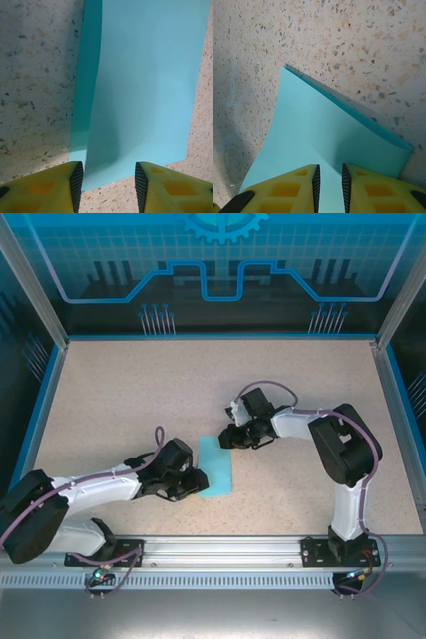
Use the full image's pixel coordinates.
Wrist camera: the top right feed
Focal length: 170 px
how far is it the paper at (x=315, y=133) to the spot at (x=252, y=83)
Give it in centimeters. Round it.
8 cm

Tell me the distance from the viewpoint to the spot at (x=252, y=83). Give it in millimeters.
155 mm

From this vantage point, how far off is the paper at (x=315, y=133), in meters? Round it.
0.11 m

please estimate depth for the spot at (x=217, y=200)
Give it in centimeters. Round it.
27 cm

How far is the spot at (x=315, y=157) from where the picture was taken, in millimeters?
108 mm

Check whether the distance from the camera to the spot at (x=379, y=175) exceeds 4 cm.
Yes

